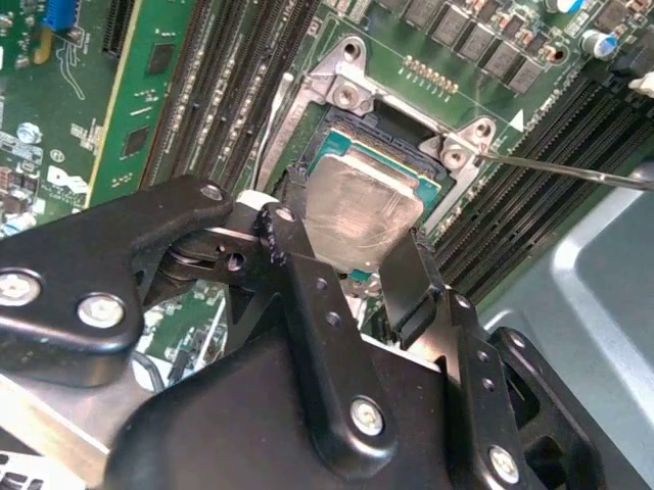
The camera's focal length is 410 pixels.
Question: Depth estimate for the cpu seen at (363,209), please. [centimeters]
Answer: The depth is 14.4 centimeters.

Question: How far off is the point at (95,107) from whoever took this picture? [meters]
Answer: Maybe 0.146 meters.

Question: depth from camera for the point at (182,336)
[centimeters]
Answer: Somewhere near 21.6 centimeters.

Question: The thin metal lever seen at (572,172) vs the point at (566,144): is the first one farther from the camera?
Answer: No

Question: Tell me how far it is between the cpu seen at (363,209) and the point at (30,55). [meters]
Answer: They're about 0.115 meters apart.

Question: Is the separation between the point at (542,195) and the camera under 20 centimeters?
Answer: Yes

